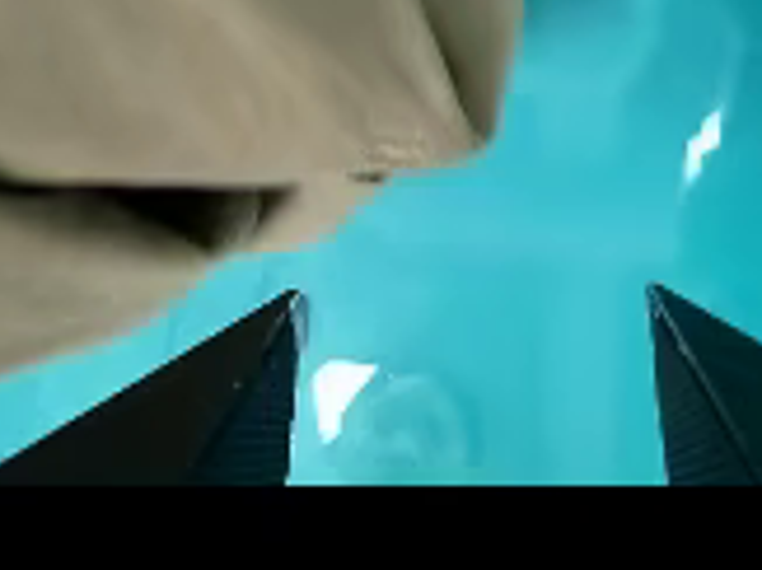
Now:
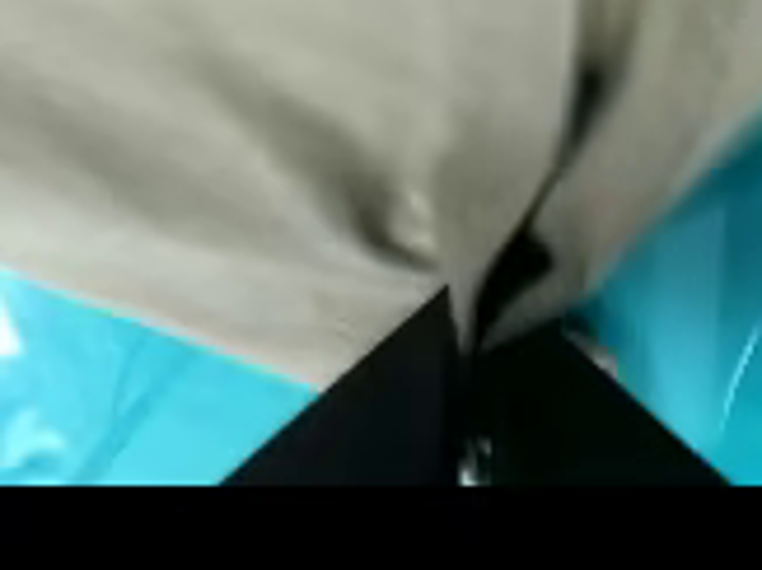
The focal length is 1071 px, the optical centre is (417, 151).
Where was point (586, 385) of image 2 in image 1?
on the gripper
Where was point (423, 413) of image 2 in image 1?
on the gripper
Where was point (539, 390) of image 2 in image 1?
on the gripper
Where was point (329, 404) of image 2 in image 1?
on the gripper
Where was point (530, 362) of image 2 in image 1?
on the gripper
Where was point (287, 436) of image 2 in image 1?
on the gripper
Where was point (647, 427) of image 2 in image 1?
on the gripper
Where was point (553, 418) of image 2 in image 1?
on the gripper
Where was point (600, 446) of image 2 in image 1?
on the gripper
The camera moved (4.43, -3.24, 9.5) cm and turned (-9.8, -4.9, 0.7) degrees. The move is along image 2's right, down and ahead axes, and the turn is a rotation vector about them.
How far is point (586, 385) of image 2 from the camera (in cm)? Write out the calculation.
Match in image 1: it moves with the camera, so can't triangulate
Estimated depth ≈ 12.8 cm
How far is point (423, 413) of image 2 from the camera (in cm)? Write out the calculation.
Match in image 1: it moves with the camera, so can't triangulate
Estimated depth ≈ 12.3 cm
